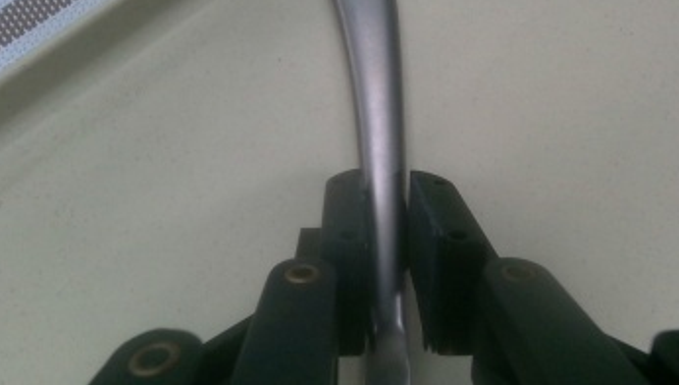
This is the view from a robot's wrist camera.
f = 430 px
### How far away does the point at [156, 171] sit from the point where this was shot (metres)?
0.114 metres

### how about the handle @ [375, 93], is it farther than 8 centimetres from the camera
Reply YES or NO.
YES

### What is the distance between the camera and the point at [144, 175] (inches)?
4.5 inches

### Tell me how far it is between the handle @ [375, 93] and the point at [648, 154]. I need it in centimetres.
8.5 centimetres

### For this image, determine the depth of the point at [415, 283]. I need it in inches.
3.4 inches

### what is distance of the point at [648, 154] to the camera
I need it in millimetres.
121 millimetres

